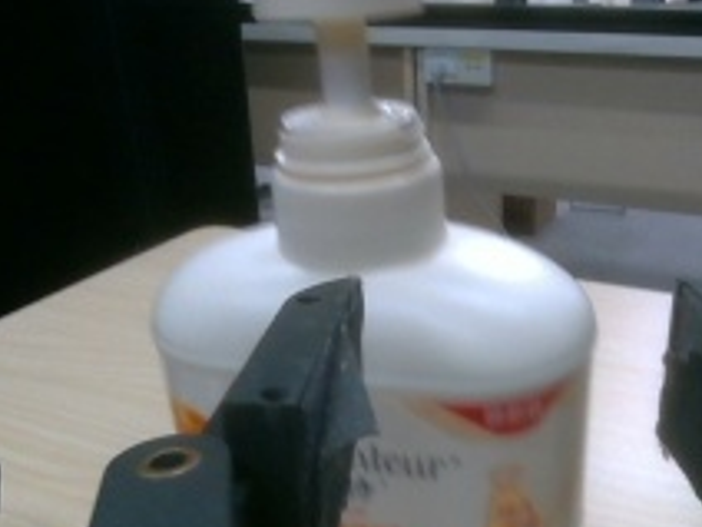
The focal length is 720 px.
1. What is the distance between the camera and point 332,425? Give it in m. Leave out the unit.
0.08
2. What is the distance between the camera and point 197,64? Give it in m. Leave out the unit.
1.47
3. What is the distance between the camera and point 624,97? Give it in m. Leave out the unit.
1.51
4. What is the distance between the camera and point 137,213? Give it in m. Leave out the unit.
1.61
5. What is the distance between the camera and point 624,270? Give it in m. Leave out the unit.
2.05
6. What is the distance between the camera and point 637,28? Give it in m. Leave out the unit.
1.07
